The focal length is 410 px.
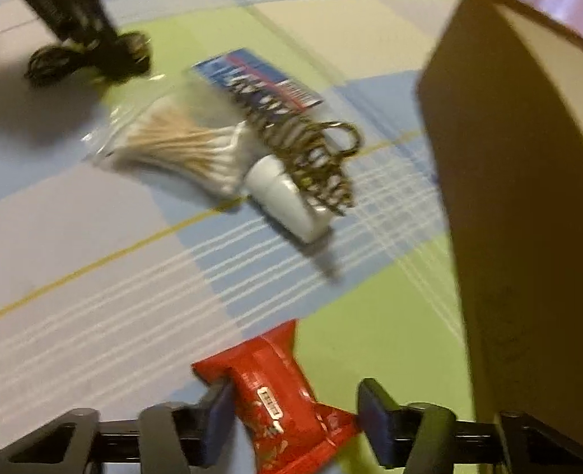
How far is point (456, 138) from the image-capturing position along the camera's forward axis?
264 mm

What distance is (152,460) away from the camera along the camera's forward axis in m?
0.07

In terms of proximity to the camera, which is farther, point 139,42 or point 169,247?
point 139,42

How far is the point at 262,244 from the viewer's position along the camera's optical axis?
22.6 cm

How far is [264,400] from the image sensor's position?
13.6cm

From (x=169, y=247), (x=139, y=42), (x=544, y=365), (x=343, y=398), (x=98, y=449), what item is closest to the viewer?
(x=98, y=449)

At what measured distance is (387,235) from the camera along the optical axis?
250mm

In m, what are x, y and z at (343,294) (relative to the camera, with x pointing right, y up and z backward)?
(0.027, -0.030, -0.219)

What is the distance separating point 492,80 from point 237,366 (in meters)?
0.22

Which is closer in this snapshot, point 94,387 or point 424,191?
point 94,387

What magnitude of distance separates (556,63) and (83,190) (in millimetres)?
384

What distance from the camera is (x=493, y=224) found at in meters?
0.21

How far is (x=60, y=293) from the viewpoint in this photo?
18.4 cm

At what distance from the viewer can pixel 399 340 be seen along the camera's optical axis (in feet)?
0.69

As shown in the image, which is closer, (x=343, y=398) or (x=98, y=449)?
(x=98, y=449)

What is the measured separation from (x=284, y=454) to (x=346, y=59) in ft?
1.09

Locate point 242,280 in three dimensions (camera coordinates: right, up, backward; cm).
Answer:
(-2.5, -2.2, -21.0)

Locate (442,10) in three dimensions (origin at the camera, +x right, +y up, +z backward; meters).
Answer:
(0.208, 0.324, -0.503)

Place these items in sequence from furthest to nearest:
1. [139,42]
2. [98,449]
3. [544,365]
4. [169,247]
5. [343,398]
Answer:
[139,42]
[169,247]
[343,398]
[544,365]
[98,449]

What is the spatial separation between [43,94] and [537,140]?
0.32m

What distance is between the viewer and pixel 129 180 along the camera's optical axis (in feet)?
0.76

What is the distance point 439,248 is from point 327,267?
7.9 centimetres

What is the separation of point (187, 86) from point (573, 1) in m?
1.45
